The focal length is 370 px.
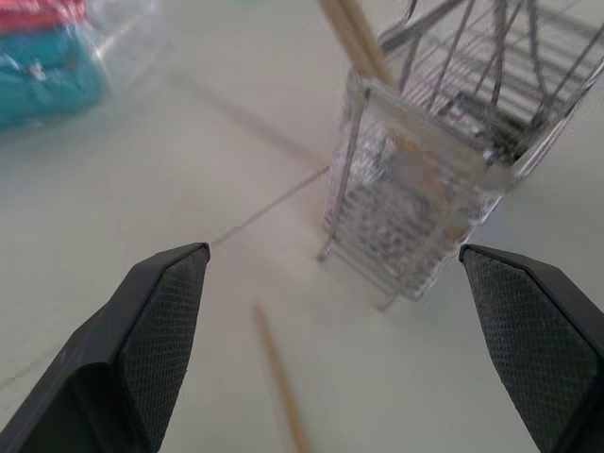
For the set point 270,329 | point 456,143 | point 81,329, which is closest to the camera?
point 81,329

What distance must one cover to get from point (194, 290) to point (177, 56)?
14.38 inches

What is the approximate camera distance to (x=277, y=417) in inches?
7.97

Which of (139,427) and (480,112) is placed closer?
(139,427)

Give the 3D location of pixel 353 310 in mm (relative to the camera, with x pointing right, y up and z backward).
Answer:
(33, -54, -242)

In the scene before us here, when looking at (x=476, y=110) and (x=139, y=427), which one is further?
(x=476, y=110)

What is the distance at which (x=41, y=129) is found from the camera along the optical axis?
1.082ft

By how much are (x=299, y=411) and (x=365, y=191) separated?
0.127 meters

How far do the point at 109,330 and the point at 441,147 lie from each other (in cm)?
12.4

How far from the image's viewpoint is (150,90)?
357 mm

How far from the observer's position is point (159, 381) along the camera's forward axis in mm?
69

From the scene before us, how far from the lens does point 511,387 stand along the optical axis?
0.080 metres

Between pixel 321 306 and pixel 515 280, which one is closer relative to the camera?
pixel 515 280

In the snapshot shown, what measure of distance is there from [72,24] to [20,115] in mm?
92

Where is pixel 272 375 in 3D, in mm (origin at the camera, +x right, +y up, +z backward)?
(-17, -86, -216)

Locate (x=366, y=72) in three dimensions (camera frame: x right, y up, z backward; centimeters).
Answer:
(2.7, 6.4, -15.3)

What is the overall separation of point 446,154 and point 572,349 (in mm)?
93

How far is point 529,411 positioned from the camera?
7.3 cm

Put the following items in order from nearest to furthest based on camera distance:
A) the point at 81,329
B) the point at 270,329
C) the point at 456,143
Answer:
the point at 81,329
the point at 456,143
the point at 270,329

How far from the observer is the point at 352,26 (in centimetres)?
14.3

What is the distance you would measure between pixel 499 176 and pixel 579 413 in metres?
0.092

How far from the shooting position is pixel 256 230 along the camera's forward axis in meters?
0.274

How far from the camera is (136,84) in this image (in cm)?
35.8
